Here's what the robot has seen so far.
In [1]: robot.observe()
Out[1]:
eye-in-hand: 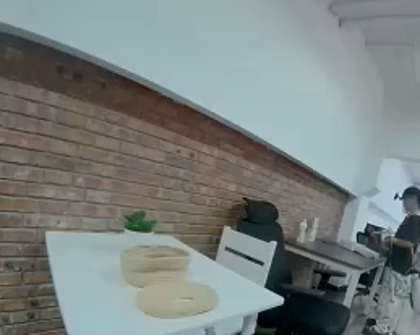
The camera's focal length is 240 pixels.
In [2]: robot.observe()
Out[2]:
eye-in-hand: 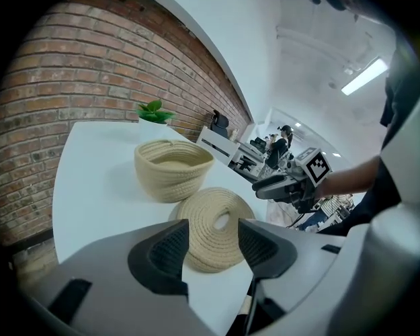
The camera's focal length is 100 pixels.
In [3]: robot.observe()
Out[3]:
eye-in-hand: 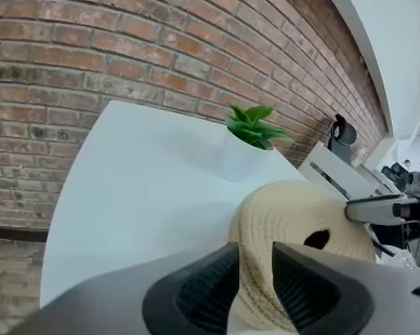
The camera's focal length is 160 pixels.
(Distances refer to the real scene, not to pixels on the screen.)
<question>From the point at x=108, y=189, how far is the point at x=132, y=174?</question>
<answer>0.05 m</answer>
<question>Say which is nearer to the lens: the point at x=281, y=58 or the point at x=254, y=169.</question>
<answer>the point at x=254, y=169</answer>
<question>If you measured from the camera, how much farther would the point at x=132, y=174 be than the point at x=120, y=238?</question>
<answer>0.09 m</answer>
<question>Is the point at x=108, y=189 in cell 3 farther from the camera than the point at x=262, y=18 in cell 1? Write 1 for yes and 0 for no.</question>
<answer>0</answer>
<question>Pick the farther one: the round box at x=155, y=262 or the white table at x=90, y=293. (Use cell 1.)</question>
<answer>the round box</answer>
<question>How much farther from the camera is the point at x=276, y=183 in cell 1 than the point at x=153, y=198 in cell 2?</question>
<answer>1.76 m</answer>
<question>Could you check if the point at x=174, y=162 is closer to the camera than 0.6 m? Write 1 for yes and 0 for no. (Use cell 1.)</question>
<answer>0</answer>
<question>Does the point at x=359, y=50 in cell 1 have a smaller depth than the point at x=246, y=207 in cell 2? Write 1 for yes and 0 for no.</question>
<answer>0</answer>
